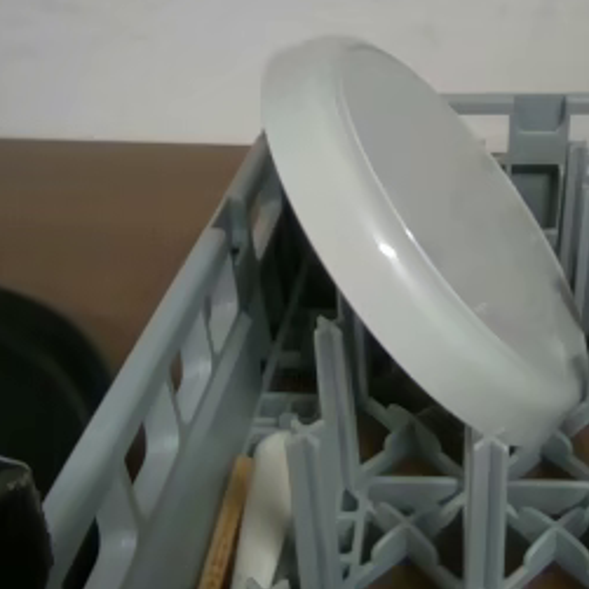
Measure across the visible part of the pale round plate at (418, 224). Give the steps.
Actual span ~ 16.2 cm
Edges: (293, 47), (557, 424)
Span in the image = sqrt((557 - 293)**2 + (424 - 47)**2) = 460 px
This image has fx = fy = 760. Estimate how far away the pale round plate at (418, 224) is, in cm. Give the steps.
Distance = focal length * actual span / span in the image = 760 * 16.2 / 460 = 26.8 cm
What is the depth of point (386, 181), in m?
0.24
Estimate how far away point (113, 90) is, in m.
0.65
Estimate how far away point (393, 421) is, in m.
0.33
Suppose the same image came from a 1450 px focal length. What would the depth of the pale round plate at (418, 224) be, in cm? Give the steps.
Distance = focal length * actual span / span in the image = 1450 * 16.2 / 460 = 51.1 cm
